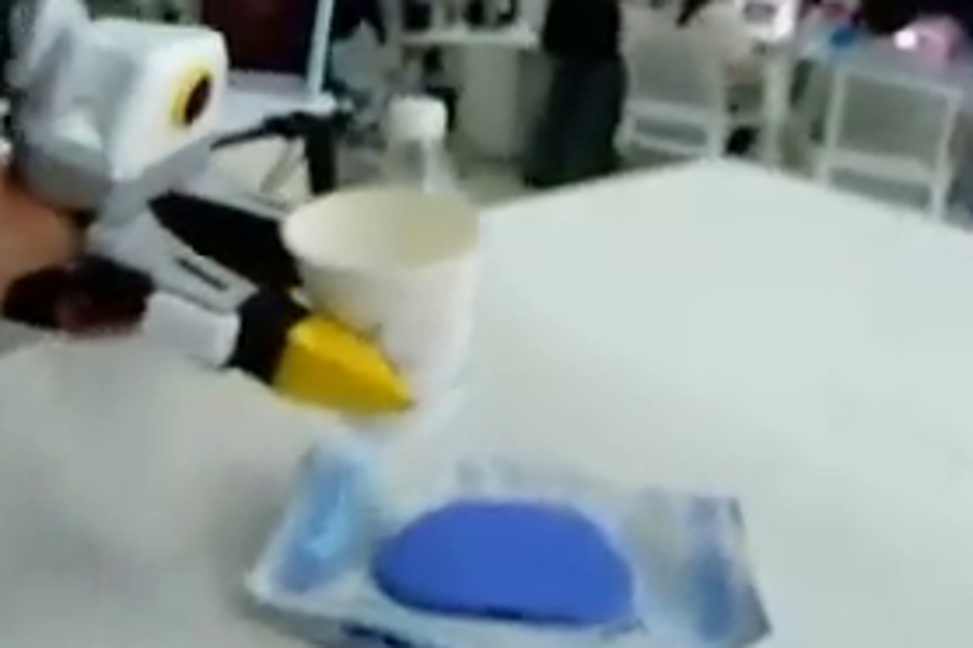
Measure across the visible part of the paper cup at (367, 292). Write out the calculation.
Physical size ≈ 5.8 cm
Opposite edges: (306, 292), (474, 292)
Size in pixels = 474 - 306 = 168 px
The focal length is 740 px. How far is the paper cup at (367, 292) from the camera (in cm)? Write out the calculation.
Distance from the camera = focal length · physical size / size in pixels = 740 · 5.8 / 168 = 25.5 cm
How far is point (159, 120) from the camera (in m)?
0.237
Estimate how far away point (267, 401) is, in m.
0.462
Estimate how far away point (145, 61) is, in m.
0.221
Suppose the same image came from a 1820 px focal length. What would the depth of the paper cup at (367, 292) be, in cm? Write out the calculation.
Distance from the camera = focal length · physical size / size in pixels = 1820 · 5.8 / 168 = 62.8 cm
